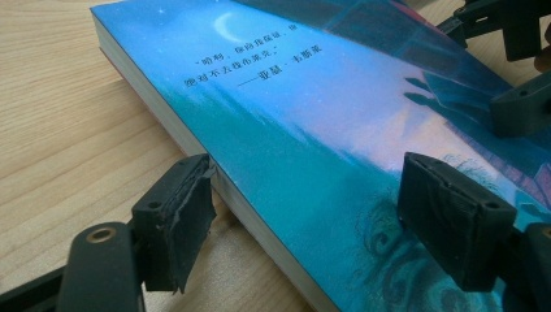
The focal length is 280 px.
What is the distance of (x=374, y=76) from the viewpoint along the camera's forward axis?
13.6 cm

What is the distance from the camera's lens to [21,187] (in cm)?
11.4

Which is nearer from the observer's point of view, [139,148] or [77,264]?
[77,264]

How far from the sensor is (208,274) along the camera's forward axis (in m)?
0.113

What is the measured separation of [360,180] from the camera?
97 millimetres

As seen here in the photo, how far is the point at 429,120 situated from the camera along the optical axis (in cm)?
12.5

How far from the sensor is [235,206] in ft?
0.314

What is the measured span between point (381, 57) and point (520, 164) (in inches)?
3.09

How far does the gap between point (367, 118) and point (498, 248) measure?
65 mm

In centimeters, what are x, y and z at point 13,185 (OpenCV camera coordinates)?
(-10.7, 1.2, 11.4)

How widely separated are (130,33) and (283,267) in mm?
107

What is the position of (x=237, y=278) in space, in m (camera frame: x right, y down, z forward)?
(-0.016, 0.050, 0.114)

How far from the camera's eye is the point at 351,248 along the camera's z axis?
8.4 centimetres

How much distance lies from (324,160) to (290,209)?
22 mm

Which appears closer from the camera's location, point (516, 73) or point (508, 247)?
point (508, 247)

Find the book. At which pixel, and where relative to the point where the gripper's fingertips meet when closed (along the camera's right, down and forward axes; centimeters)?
(293,130), offset (-0.3, -1.7, -1.2)

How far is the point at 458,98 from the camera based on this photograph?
0.465 ft
